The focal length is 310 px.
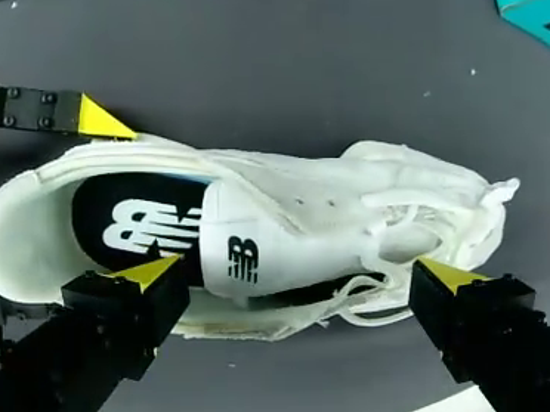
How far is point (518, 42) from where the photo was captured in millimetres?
214

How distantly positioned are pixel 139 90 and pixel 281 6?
0.363 feet

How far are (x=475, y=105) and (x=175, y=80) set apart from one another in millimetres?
236

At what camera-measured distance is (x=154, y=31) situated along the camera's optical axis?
6.77 inches

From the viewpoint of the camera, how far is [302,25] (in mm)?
185

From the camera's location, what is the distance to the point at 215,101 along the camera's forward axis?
0.186 meters

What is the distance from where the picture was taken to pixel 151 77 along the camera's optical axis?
17.7 centimetres

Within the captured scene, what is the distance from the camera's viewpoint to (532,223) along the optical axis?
0.250 metres

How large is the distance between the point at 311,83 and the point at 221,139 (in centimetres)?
6.9

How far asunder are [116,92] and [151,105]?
0.090 feet

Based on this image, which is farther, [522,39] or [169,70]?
[522,39]

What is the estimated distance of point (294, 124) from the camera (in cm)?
19.6

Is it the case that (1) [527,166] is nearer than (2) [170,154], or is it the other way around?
(2) [170,154]

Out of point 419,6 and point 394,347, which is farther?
point 394,347

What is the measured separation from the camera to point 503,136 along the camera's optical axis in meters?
0.225

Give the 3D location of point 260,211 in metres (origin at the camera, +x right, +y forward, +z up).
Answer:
(-0.006, 0.127, -0.002)

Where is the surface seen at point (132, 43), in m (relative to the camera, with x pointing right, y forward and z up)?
(-0.097, 0.171, 0.102)

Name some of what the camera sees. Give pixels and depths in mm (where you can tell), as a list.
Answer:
- tongue (253, 247)
- dark insole (144, 225): 154 mm
